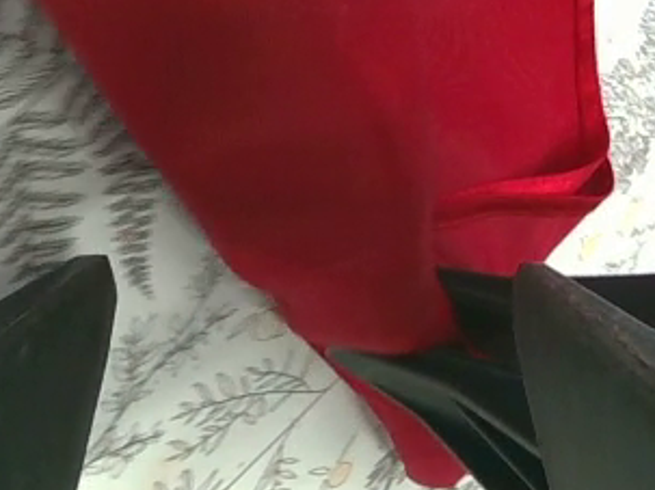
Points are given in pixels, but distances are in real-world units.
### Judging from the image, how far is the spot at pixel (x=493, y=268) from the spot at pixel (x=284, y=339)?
Roughly 72 mm.

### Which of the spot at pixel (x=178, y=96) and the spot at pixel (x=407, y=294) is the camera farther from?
The spot at pixel (x=407, y=294).

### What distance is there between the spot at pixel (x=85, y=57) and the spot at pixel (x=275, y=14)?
Roughly 33 mm.

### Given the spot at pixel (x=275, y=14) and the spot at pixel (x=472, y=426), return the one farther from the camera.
The spot at pixel (x=472, y=426).

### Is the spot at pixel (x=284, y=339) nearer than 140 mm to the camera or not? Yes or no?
No.

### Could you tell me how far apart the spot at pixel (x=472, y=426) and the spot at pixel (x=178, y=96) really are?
Roughly 108 mm.

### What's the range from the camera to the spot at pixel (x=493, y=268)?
Roughly 252 mm.

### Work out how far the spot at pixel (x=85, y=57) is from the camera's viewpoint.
Roughly 137 mm.

